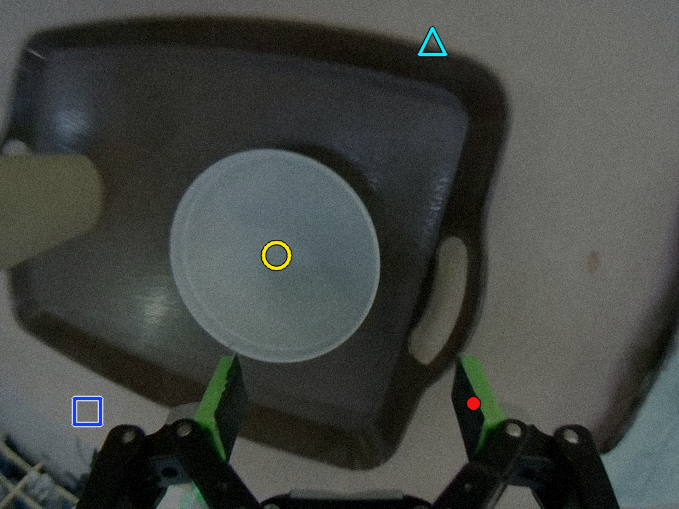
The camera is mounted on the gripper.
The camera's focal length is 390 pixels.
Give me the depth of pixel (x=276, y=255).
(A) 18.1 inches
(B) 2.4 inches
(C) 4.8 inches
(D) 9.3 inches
D

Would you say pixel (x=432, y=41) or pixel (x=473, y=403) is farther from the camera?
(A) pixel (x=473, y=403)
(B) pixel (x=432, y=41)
B

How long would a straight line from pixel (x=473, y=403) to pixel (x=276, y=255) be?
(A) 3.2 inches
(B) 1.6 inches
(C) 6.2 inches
C

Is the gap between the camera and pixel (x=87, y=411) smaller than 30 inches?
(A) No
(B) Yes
B

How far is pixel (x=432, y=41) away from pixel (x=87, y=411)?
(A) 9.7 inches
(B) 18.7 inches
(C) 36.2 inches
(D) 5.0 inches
B

